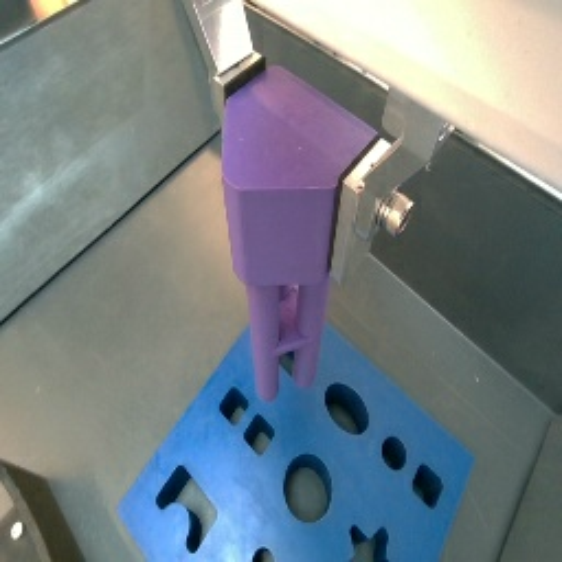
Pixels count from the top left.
(1) Quick one: depth of the spot at (279, 453)?
Options: 13.1 cm | 8.5 cm | 31.5 cm | 20.3 cm
Solution: 31.5 cm
(2) What is the depth value of the spot at (95, 462)?
Options: 57.1 cm | 90.2 cm | 22.9 cm | 36.1 cm
Solution: 36.1 cm
(3) closer to camera: the spot at (554, 196) or the spot at (135, 108)?
Options: the spot at (135, 108) | the spot at (554, 196)
Solution: the spot at (554, 196)
(4) What distance separates the spot at (152, 323) from the camera?
Options: 74.2 cm | 42.9 cm
Solution: 42.9 cm
